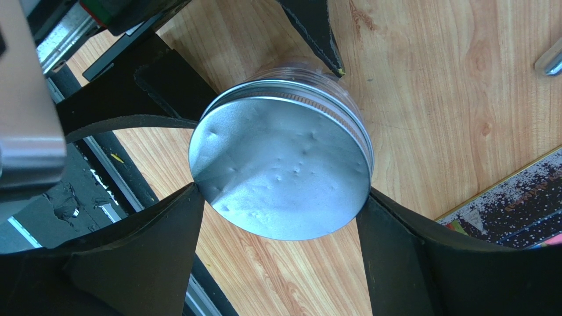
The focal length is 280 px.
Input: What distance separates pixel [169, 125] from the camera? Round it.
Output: 16 centimetres or so.
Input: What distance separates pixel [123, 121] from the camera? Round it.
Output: 14 centimetres or so.
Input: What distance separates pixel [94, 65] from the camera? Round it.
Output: 14 centimetres or so.
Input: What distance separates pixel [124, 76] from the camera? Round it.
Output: 14 centimetres or so.
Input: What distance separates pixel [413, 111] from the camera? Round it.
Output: 19 centimetres or so.
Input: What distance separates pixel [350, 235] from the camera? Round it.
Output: 25 centimetres or so.
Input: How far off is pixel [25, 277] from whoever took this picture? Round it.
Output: About 5 centimetres.
